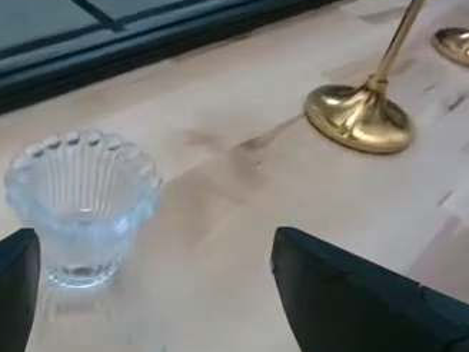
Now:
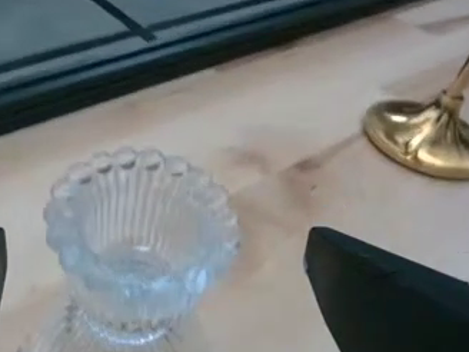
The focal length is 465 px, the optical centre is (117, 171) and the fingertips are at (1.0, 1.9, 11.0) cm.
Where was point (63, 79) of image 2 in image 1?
[35, 70]
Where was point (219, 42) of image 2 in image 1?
[177, 34]
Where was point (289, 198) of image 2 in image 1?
[236, 172]
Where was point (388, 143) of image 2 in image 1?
[326, 124]
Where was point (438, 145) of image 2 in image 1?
[368, 123]
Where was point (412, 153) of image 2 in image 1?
[348, 132]
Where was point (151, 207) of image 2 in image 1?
[94, 176]
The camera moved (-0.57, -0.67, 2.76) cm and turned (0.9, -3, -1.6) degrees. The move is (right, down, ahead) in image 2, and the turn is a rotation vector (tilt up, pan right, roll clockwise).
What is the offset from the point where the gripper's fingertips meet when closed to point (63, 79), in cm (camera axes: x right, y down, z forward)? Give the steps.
In image 1: (35, 70)
Lens distortion: small
Corrected for the turn = (35, 70) rotated by (-0.9, 3, 1.6) degrees = (63, 76)
Shift in y = 76 − 79 = -3 px, too small to triangulate
Estimated depth ≈ 27.5 cm
Right of the camera = (x − centre x) × depth / focal length = (63 − 117) × 27.5 / 465 = -3.2 cm
Down from the camera = (y − centre y) × depth / focal length = (79 − 171) × 27.5 / 465 = -5.4 cm
Offset = (right, down, depth) − fingertips = (-3.2, -5.4, 27.5) − (1.0, 1.9, 11.0) = (-4.2, -7.3, 16.5) cm
Between the fingers? no
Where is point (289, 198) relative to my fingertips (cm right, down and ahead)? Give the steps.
In image 1: (236, 172)
Lens distortion: small
Corrected for the turn = (236, 172) rotated by (-0.9, 3, 1.6) degrees = (262, 183)
Shift in x = 262 − 289 = -27 px
Pixels from centre = 262 − 117 = 145 px
Depth = (focal length × move right − pixels from centre × move ahead) / shift = (465 × (-0.57) − 145 × 2.76) / (-27) = (-265.05 − 400.2) / (-27) = -665.25 / (-27) = 24.6 cm
Right of the camera = (x − centre x) × depth / focal length = (289 − 117) × 24.6 / 465 = 9.1 cm
Down from the camera = (y − centre y) × depth / focal length = (198 − 171) × 24.6 / 465 = 1.4 cm
Offset = (right, down, depth) − fingertips = (9.1, 1.4, 24.6) − (1.0, 1.9, 11.0) = (8.1, -0.5, 13.6) cm
Between the fingers? no
